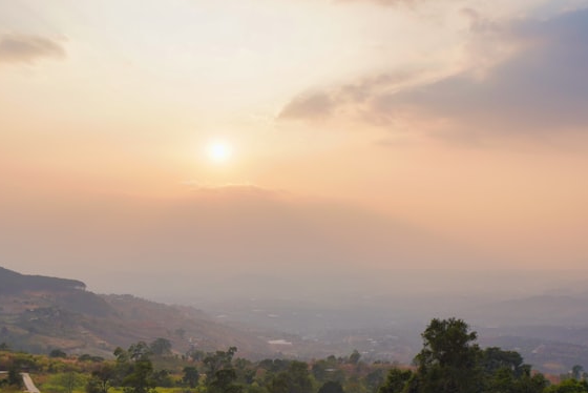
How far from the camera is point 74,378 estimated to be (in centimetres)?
4059

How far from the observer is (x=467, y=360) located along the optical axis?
22186mm

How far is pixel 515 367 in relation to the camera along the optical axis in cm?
4178

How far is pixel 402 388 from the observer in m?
23.4

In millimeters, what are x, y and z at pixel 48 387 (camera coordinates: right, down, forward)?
(-21864, 17299, 38155)

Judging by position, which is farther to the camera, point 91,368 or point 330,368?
point 330,368

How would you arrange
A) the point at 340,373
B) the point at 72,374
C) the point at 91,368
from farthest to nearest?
the point at 340,373 → the point at 91,368 → the point at 72,374

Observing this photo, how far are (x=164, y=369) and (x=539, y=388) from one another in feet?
159

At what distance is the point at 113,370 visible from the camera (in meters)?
43.8

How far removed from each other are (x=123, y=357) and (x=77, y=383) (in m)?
9.21

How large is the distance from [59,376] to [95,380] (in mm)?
13908

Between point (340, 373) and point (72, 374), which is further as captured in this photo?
point (340, 373)

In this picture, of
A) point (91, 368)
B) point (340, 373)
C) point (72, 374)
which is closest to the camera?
point (72, 374)

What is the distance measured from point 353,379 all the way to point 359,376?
7.99 meters

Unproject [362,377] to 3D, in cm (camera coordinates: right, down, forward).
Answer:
(1022, 2782, 6610)

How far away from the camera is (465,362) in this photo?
72.7 feet

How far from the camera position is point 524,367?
36306 millimetres

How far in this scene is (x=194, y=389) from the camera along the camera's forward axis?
46.0 meters

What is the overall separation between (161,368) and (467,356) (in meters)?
51.0

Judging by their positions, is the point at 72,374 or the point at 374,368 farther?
the point at 374,368

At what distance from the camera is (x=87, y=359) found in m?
56.6

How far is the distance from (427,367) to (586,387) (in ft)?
32.6

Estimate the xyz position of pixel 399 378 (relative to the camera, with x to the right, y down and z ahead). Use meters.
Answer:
(5.65, 10.06, 23.82)
